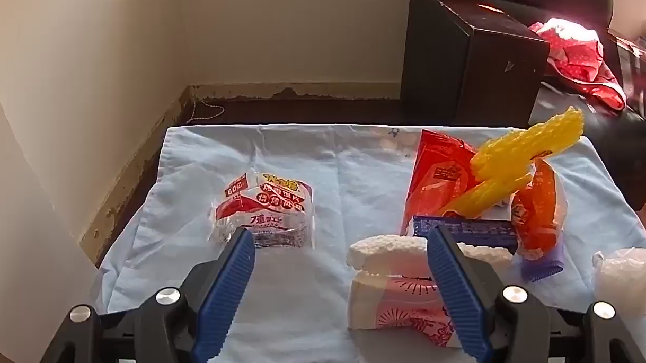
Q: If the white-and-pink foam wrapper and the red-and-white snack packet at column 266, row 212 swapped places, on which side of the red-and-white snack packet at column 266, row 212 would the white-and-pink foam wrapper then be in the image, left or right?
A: left
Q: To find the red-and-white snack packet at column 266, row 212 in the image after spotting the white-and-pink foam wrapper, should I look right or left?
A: left
